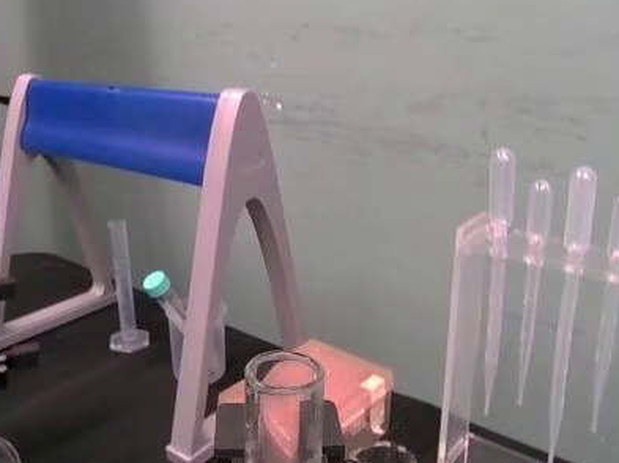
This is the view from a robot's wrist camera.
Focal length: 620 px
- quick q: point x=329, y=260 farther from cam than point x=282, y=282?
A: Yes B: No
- A
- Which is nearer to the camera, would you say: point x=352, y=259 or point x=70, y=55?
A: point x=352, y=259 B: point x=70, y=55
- A
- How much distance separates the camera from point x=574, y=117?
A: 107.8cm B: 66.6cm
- B
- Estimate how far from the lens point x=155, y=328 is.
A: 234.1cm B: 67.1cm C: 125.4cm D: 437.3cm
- B
